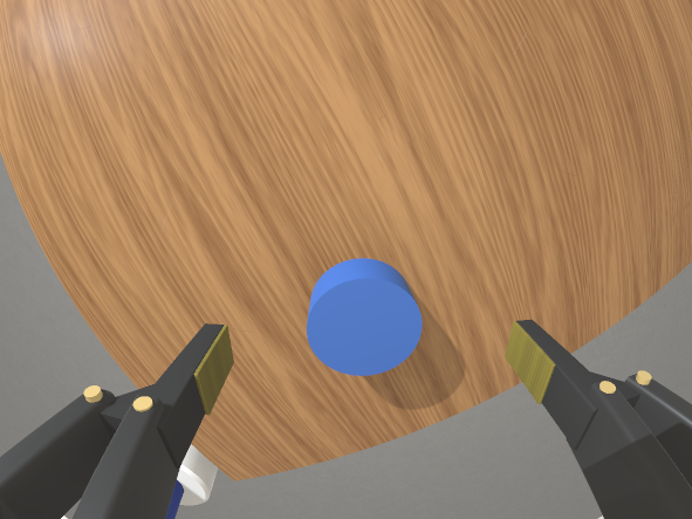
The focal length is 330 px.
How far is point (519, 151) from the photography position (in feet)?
0.496

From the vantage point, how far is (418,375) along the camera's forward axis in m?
0.197

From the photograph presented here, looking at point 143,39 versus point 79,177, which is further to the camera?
point 79,177

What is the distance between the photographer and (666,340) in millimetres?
1210

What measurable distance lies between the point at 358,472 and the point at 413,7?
5.501 ft

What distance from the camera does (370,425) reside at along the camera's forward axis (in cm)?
21.2

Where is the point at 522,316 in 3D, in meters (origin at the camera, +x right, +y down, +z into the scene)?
(0.109, 0.036, 0.186)

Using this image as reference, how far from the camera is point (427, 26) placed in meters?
0.129

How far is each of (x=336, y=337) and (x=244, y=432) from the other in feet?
0.417

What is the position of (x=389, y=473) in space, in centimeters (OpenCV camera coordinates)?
(20.7, 103.4, 137.8)

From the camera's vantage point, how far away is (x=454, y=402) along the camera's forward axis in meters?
0.208

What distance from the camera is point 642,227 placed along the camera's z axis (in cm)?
16.7

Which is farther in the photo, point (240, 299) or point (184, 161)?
point (240, 299)

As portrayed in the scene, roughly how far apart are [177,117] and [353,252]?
0.113 m

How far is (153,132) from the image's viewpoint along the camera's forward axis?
0.468ft

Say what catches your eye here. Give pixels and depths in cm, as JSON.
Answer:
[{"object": "cylinder", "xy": [363, 318], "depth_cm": 15.2}]

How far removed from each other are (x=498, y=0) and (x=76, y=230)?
0.271m
